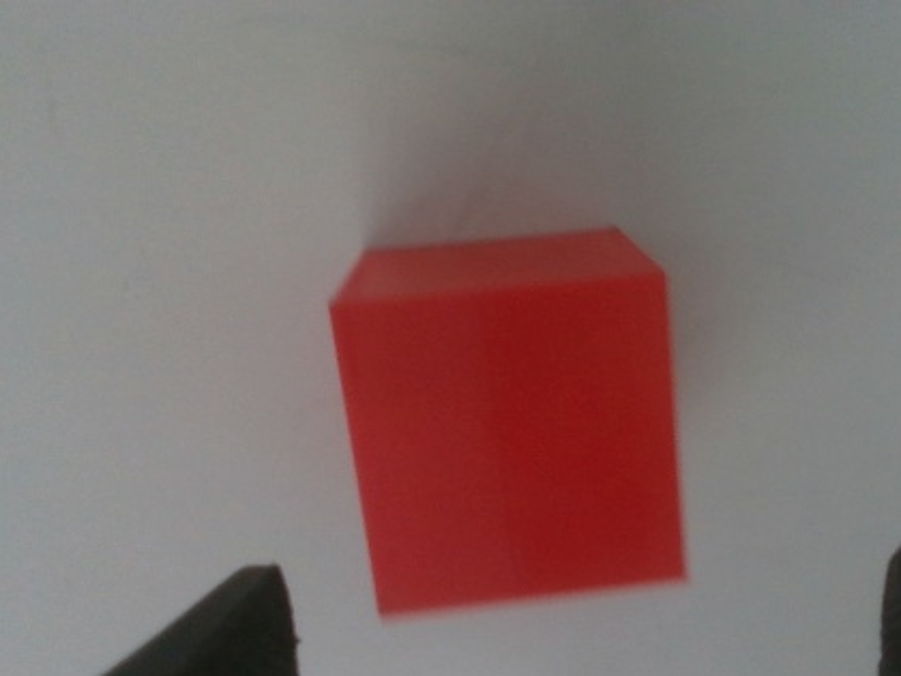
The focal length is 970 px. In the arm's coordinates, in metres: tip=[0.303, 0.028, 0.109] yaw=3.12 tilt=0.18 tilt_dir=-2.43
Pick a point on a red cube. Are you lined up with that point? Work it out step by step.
Red cube: at (507, 423)
Going straight down, the gripper lands at: (567, 555)
Gap right in the image: about -0.007 m
Gap up in the image: about 0.021 m
Image right, in the arm's axes = (cos(yaw), sin(yaw)) = (cos(3.12), sin(3.12)) = (-1.000, 0.022)
Image up, in the arm's axes = (-sin(yaw), cos(yaw)) = (-0.022, -1.000)
Move = gap right * image right + gap up * image up = -0.007 * (-1.000, 0.022) + 0.021 * (-0.022, -1.000) = (0.007, -0.021) m
New position = tip + move = (0.303, 0.028) + (0.007, -0.021) = (0.310, 0.007) m
Distance to move = sqrt(0.007^2 + (-0.021)^2) = 0.022 m
Lined up (within 0.02 m)? 0.022 >= 0.02, so no
